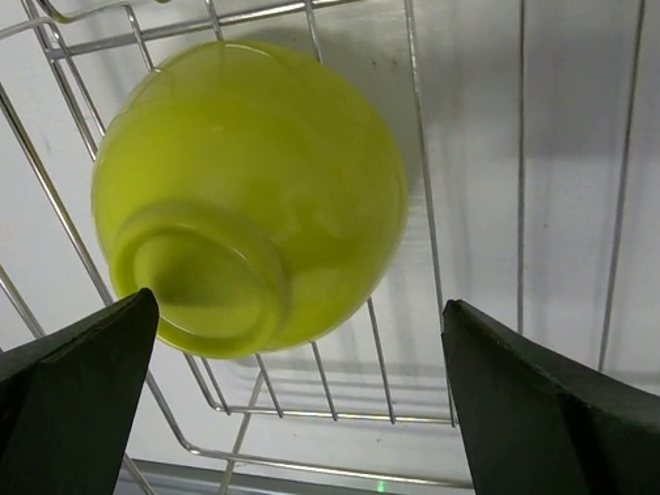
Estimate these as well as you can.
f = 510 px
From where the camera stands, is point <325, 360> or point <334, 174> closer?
Point <334, 174>
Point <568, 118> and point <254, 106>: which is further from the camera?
Point <568, 118>
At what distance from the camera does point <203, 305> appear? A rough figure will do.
6 inches
